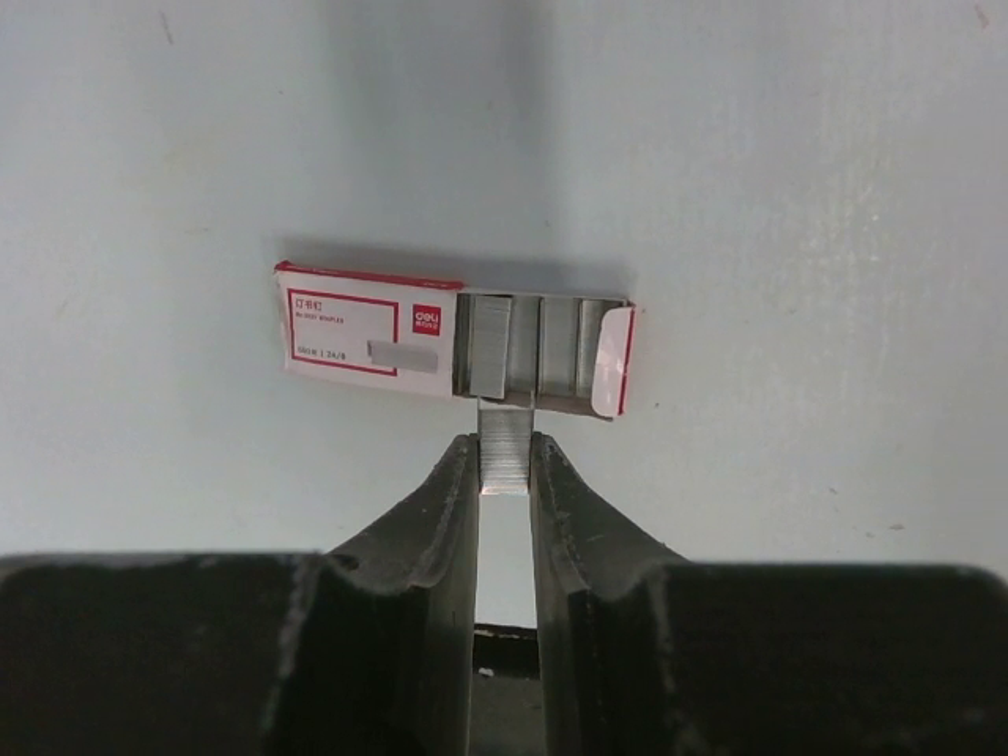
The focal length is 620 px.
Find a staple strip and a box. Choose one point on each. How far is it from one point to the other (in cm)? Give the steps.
Staple strip: at (506, 438), depth ~ 15.1 cm
Box: at (366, 331), depth ~ 21.7 cm
Offset in the image plane ~ 5.9 cm
Depth offset = 21.7 - 15.1 = 6.6 cm
Distance = sqrt(offset in the image plane**2 + depth offset**2) = sqrt(5.9**2 + 6.6**2) = 8.9 cm
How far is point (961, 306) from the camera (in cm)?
17.8
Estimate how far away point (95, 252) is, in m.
0.25
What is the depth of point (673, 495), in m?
0.22
